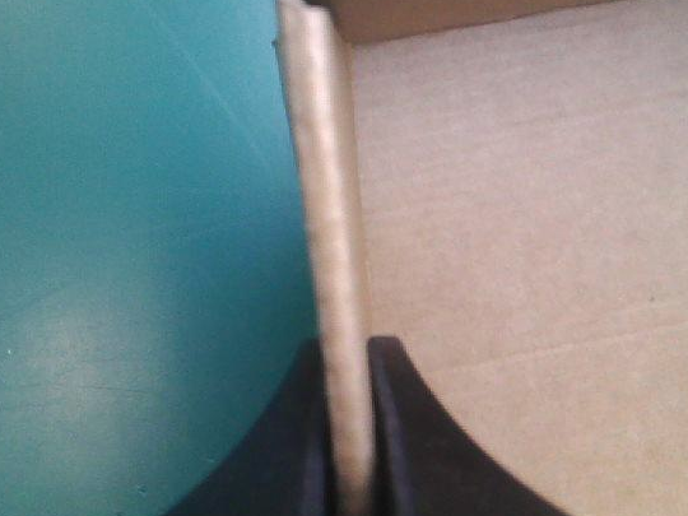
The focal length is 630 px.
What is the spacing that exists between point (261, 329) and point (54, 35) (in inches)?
5.74

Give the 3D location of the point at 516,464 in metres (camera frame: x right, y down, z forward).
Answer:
(0.046, 0.055, 0.172)

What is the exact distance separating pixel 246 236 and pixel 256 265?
0.042ft

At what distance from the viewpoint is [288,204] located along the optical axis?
0.260 m

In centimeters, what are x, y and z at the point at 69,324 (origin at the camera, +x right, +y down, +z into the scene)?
(-11.3, 2.7, 26.4)

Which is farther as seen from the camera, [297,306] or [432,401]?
[297,306]

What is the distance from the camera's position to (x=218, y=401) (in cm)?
26.7

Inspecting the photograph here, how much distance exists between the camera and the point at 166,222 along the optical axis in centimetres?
25.8

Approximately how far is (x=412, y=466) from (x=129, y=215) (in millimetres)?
209

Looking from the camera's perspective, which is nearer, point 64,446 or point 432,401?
point 432,401

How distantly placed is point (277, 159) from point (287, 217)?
0.024m

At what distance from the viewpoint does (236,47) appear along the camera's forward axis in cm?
25.1

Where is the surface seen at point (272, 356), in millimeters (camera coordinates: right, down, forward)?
(-30, 41, 265)

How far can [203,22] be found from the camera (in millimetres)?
249

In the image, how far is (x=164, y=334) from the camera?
0.863ft

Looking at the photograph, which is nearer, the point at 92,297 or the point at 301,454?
the point at 301,454

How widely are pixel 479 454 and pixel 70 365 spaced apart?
22.9 centimetres

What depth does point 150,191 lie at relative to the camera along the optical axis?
0.842 feet

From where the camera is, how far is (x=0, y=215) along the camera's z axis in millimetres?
260

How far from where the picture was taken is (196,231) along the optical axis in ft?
0.848

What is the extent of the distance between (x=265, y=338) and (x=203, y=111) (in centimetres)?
9.7
